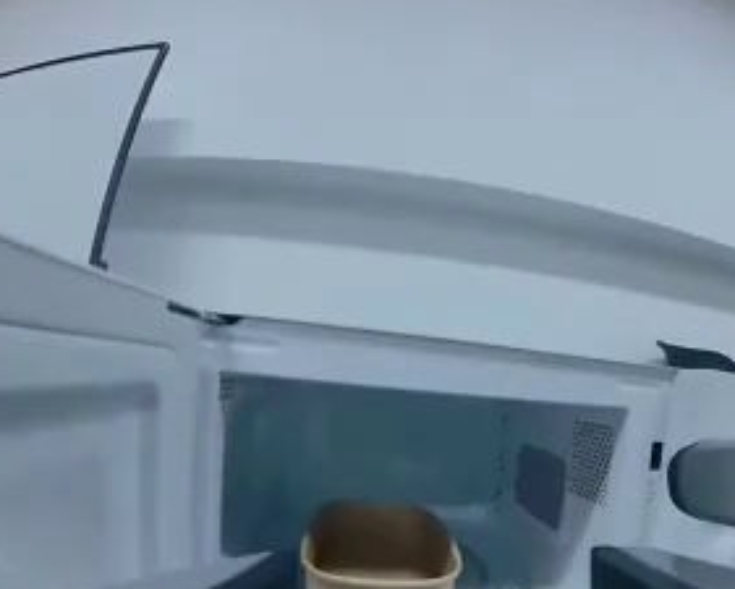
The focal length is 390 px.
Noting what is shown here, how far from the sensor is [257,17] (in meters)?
1.176

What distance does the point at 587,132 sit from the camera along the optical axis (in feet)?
3.395

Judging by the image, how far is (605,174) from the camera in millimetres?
1001

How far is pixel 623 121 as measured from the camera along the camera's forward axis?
104.2 cm

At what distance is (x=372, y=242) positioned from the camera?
3.703 ft

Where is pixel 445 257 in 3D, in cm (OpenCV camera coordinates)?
(21.8, -10.7, 110.8)

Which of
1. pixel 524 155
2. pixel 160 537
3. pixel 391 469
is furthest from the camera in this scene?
pixel 524 155

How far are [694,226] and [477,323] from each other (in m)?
0.749

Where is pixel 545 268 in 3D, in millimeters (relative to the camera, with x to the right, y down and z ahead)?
(515, -89, 1086)

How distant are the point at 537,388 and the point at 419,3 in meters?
1.363

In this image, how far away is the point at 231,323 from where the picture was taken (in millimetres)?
242

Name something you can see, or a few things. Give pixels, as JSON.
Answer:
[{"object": "food container", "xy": [380, 569]}]

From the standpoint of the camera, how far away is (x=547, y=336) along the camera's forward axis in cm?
104.2

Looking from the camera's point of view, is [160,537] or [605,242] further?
[605,242]

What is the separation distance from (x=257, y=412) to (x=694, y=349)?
124.6 cm

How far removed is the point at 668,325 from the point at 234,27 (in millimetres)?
1665

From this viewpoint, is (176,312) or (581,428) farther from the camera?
(581,428)

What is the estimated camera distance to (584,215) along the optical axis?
1016mm
